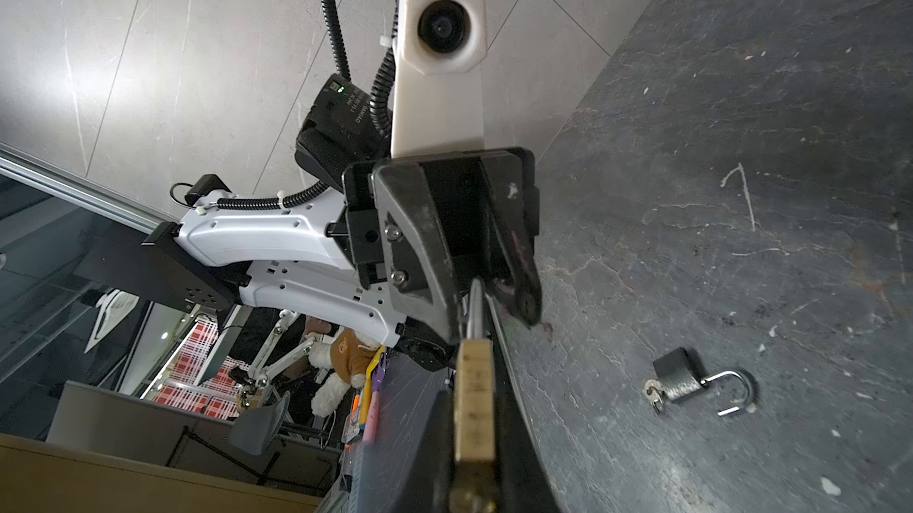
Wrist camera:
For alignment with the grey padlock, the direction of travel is right.
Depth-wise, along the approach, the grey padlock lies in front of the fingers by 12.3cm.
